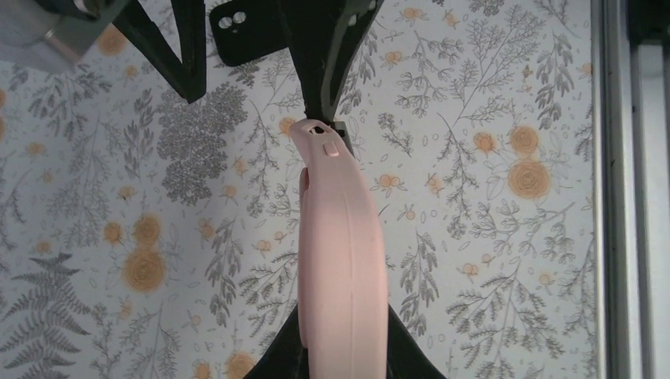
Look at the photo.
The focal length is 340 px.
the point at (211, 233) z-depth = 356 millimeters
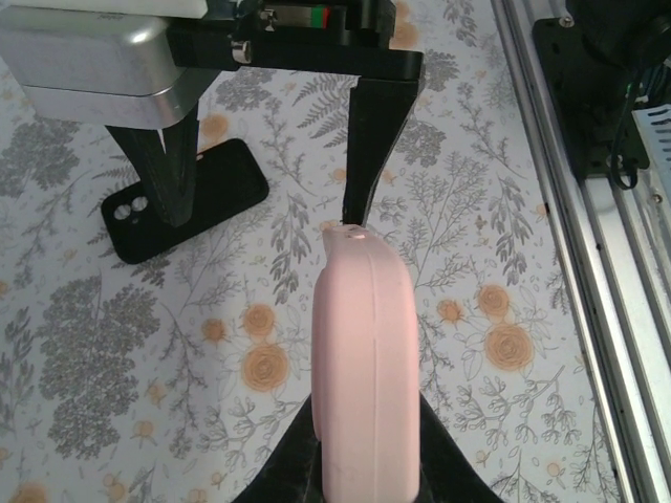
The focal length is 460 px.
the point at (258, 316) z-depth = 397 millimeters
